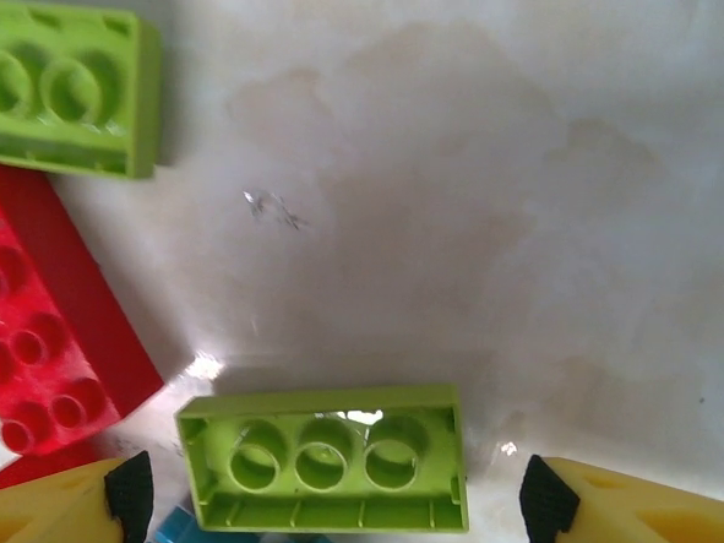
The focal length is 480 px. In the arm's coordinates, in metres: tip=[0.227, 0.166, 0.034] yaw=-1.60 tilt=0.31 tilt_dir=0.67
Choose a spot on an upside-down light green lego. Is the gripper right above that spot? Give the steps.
Upside-down light green lego: pixel (326, 460)
Where the gripper would land: (348, 441)
Gap right in the picture ≈ -0.006 m
Gap up in the picture ≈ -0.007 m
Picture right, in the arm's axes = (cos(yaw), sin(yaw)) = (cos(-1.60), sin(-1.60)) = (-0.029, -1.000)
Picture up, in the arm's axes = (-sin(yaw), cos(yaw)) = (1.000, -0.029)
Move = gap right × picture right + gap up × picture up = -0.006 × (-0.029, -1.000) + (-0.007) × (1.000, -0.029) = (-0.007, 0.006) m
New position = tip + move = (0.227, 0.166) + (-0.007, 0.006) = (0.220, 0.172) m
Distance to move = √((-0.007)² + 0.006²) = 0.009 m
Lined up (within 0.02 m)? 0.009 < 0.02, so yes
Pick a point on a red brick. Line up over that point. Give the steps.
Red brick: pixel (26, 331)
Where the gripper would land: (348, 441)
Gap right in the picture ≈ -0.069 m
Gap up in the picture ≈ 0.026 m
Picture right, in the arm's axes = (cos(yaw), sin(yaw)) = (cos(-1.60), sin(-1.60)) = (-0.029, -1.000)
Picture up, in the arm's axes = (-sin(yaw), cos(yaw)) = (1.000, -0.029)
Move = gap right × picture right + gap up × picture up = -0.069 × (-0.029, -1.000) + 0.026 × (1.000, -0.029) = (0.028, 0.068) m
New position = tip + move = (0.227, 0.166) + (0.028, 0.068) = (0.255, 0.234) m
Distance to move = √(0.028² + 0.068²) = 0.074 m
Lined up before the move (within 0.02 m)? 0.074 ≥ 0.02, so no
